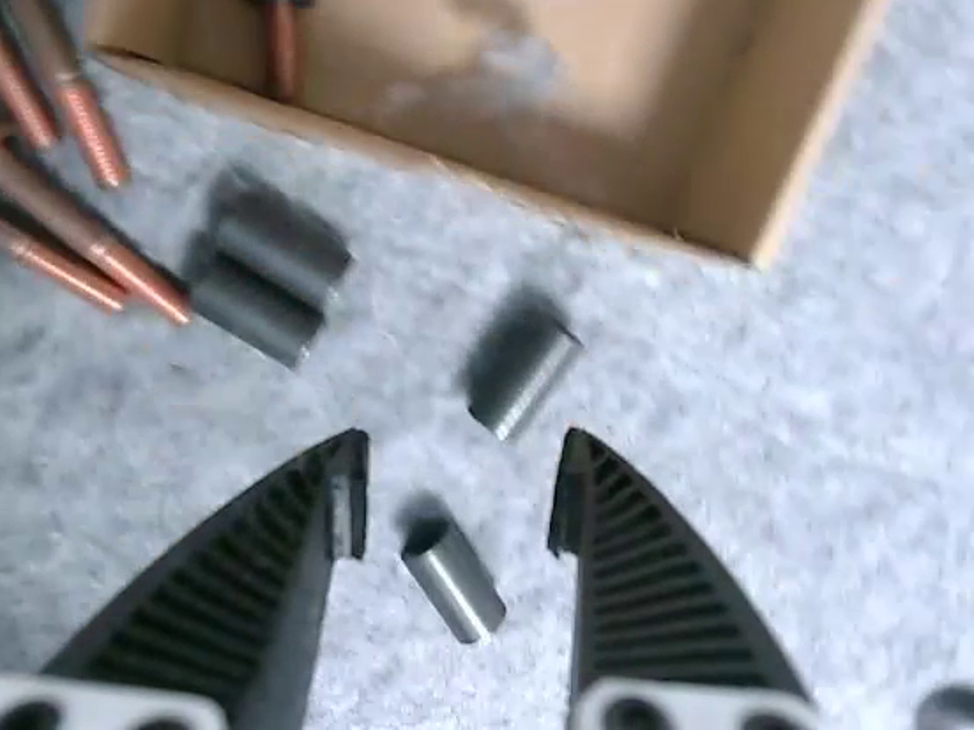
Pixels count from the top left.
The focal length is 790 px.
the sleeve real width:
19 millimetres
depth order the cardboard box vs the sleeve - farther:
the sleeve
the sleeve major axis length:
39 millimetres
